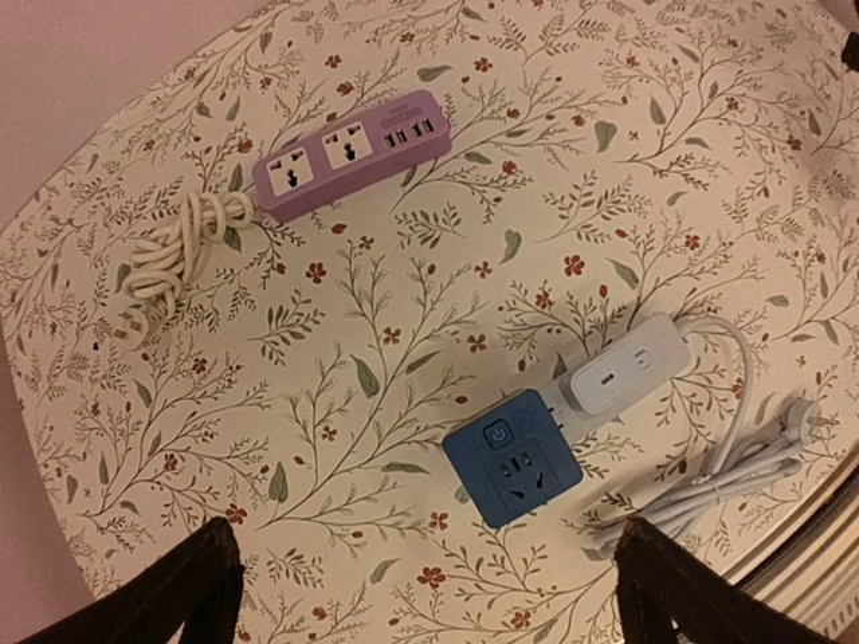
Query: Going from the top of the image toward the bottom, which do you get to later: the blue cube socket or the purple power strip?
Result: The blue cube socket
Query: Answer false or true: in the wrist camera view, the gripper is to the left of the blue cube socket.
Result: True
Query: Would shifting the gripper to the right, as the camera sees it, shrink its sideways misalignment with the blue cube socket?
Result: Yes
